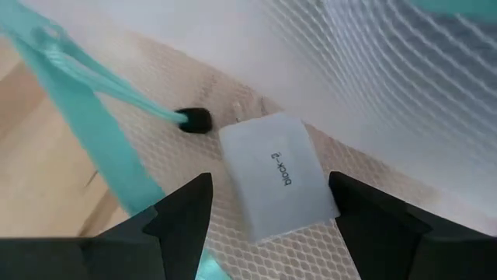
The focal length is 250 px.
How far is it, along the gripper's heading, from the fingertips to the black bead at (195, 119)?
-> 2.1 cm
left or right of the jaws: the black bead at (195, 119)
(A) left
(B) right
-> A
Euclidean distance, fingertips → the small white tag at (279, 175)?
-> 1.1 cm
